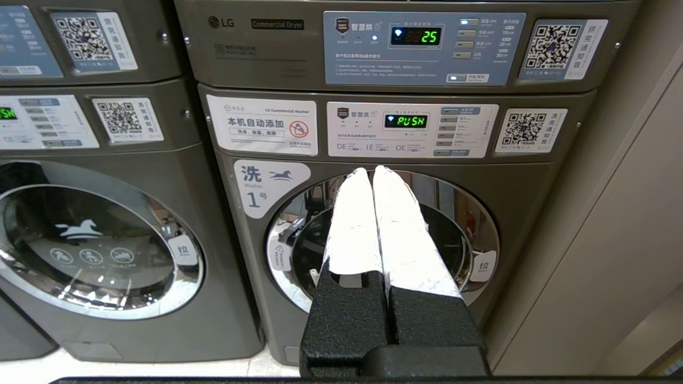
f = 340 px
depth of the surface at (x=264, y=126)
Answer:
59.3cm
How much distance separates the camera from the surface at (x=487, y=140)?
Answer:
59.3cm
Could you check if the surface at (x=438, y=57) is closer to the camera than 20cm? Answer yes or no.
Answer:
No
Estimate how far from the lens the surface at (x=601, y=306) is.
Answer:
86.2cm
